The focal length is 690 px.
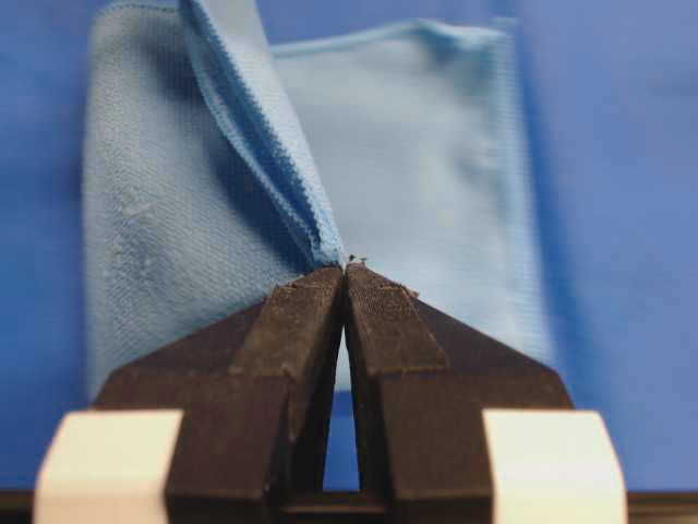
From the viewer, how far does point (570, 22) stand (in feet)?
0.929

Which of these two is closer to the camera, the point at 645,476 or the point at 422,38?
the point at 645,476

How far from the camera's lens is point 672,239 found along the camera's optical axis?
0.808ft

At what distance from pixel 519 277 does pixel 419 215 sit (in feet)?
0.131

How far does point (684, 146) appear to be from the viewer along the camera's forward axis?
0.850ft

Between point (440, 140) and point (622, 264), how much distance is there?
78 mm

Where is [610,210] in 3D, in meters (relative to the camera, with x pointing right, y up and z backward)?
(0.100, 0.017, -0.252)

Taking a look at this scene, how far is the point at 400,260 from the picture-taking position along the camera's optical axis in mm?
234

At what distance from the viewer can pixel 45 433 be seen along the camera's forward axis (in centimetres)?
23.7

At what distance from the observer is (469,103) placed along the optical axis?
258 mm

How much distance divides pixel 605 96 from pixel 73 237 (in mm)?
212

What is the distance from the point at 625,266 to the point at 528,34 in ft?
0.341

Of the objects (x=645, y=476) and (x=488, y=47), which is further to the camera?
(x=488, y=47)

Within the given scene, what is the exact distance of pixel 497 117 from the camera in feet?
0.847

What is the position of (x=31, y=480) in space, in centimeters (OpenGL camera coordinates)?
(-10.2, -7.5, -23.2)

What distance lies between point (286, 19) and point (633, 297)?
17.7cm

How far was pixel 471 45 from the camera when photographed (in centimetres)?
26.6

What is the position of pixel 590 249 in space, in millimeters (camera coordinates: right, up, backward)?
(91, 3, -247)

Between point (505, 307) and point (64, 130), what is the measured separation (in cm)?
18.9

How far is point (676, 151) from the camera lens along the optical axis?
259mm
